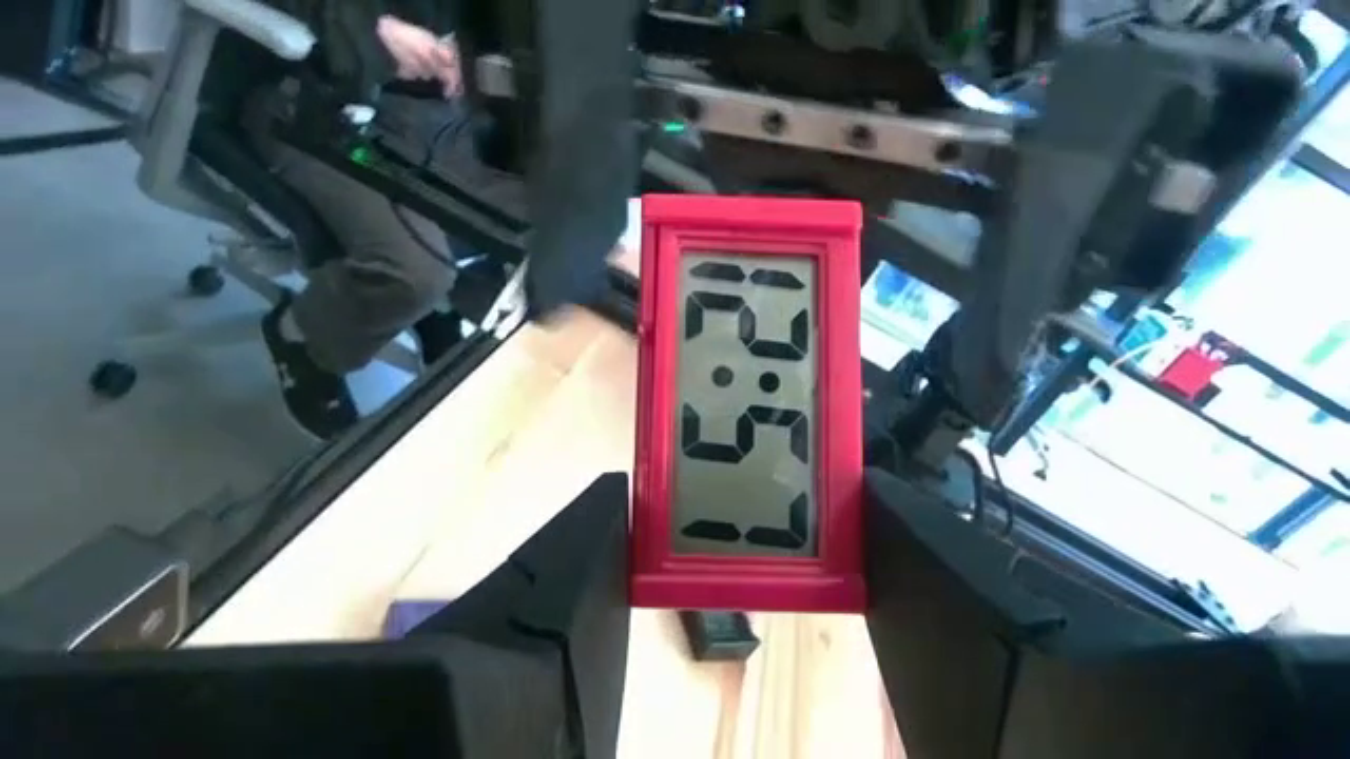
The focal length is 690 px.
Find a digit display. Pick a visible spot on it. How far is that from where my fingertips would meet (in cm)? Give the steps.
Where the fingertips would meet: at (755, 494), depth ≈ 10.9 cm
Digit display: at (749, 401), depth ≈ 10.4 cm
Forward = object depth - fingertip depth = 10.4 - 10.9 = -0.5 cm
Right of the fingertips ≈ -0.1 cm
Down from the fingertips ≈ -1.5 cm
Total distance = √(forward² + right² + down²) = √((-0.5)² + (-0.1)² + (-1.5)²) = 1.6 cm
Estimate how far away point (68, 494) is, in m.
1.096
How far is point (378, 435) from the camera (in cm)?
38.1
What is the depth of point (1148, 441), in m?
3.468
